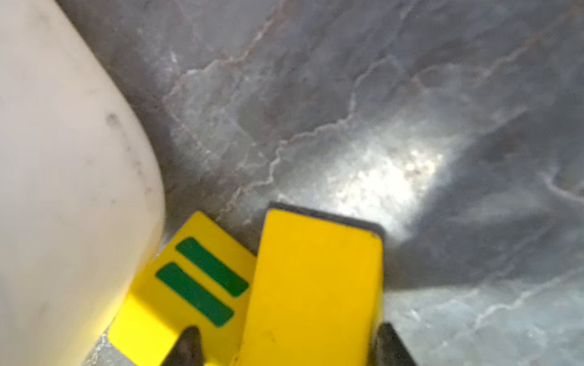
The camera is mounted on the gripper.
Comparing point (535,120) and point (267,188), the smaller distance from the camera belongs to point (535,120).
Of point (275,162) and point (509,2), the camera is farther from point (275,162).
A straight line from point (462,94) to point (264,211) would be 0.056 meters long.
